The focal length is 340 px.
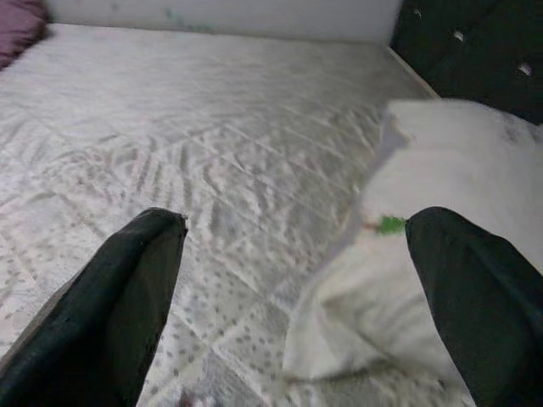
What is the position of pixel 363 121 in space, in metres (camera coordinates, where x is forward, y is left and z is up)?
(0.834, -0.222, 0.194)

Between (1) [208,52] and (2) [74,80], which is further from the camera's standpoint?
(1) [208,52]

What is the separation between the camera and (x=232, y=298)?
44.9 centimetres

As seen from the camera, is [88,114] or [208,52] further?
[208,52]

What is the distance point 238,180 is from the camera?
2.060 feet

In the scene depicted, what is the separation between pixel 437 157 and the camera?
478 mm

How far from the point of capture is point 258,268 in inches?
19.21

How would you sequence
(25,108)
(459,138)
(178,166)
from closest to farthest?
1. (459,138)
2. (178,166)
3. (25,108)

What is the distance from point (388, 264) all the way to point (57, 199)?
1.688ft

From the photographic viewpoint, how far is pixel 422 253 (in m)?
0.096

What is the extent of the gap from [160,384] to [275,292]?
172 millimetres

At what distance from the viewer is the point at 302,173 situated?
26.02 inches

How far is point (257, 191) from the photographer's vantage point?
0.611 meters

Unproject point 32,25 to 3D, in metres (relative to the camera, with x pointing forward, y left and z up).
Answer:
(1.000, 0.694, 0.512)

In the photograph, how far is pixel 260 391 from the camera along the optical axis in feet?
1.215

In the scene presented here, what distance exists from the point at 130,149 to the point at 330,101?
1.675 feet

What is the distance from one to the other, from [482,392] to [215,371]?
14.13 inches

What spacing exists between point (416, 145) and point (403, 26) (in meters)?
0.843

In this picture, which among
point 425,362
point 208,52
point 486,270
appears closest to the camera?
point 486,270

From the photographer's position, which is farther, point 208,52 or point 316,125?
point 208,52

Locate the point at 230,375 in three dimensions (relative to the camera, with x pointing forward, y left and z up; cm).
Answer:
(37.9, 4.6, -19.1)

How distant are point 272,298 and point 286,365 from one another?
0.093 m

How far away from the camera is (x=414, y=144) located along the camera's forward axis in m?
0.527
